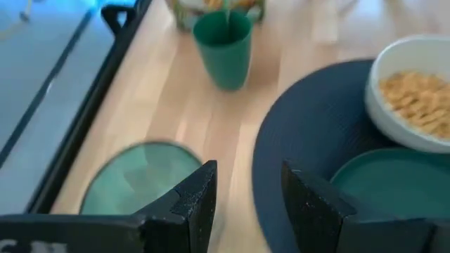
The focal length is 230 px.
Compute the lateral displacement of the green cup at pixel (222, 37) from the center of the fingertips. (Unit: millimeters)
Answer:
18 to the left
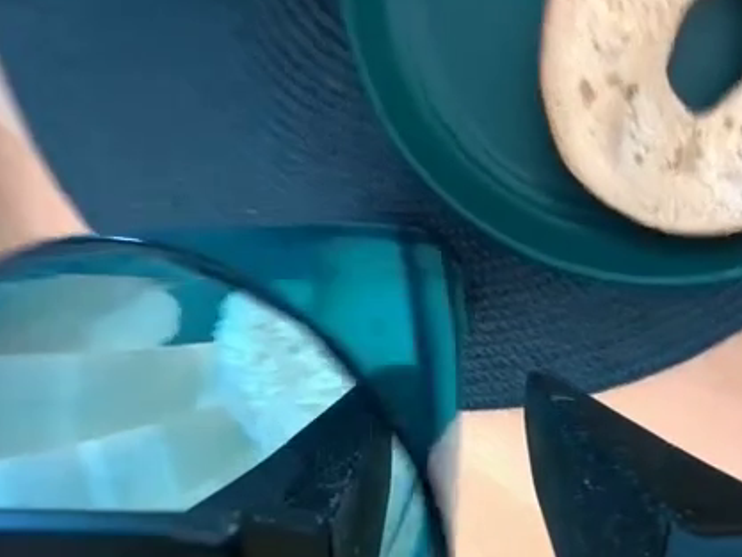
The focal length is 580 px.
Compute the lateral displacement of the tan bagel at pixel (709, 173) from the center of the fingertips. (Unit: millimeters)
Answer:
84 to the right
